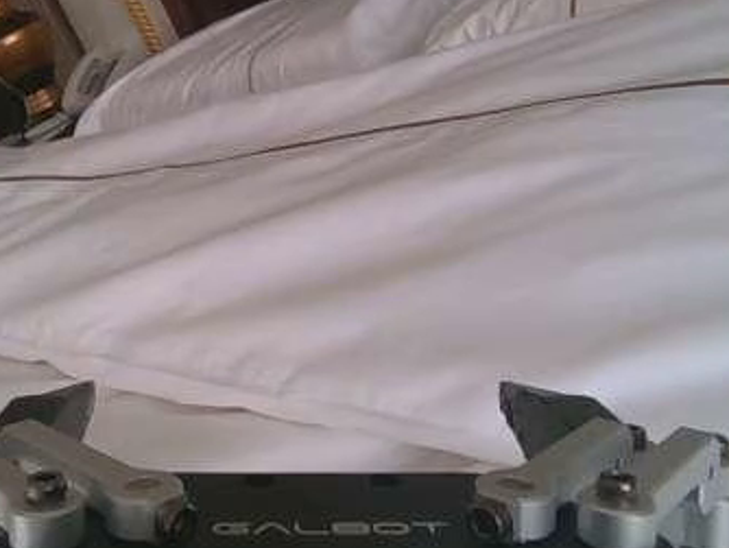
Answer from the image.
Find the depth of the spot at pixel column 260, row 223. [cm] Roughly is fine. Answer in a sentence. Along the camera's viewing axis, the spot at pixel column 260, row 223 is 47 centimeters out.
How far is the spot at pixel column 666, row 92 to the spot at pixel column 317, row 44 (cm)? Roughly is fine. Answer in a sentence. The vector from the spot at pixel column 666, row 92 to the spot at pixel column 317, row 44 has a length of 83 centimeters.
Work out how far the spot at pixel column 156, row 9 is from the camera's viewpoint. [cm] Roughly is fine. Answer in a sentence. The spot at pixel column 156, row 9 appears at a camera distance of 204 centimeters.
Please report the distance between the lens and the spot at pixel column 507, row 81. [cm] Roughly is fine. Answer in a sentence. From the viewpoint of this photo, the spot at pixel column 507, row 81 is 47 centimeters away.
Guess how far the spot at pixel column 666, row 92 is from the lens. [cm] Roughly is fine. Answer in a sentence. Along the camera's viewing axis, the spot at pixel column 666, row 92 is 38 centimeters out.
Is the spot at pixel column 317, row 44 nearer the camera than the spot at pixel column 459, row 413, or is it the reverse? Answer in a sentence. Of the spot at pixel column 317, row 44 and the spot at pixel column 459, row 413, the lower depth value goes to the spot at pixel column 459, row 413.
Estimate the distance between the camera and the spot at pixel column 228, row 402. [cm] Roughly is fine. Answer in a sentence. Along the camera's viewing axis, the spot at pixel column 228, row 402 is 47 centimeters out.
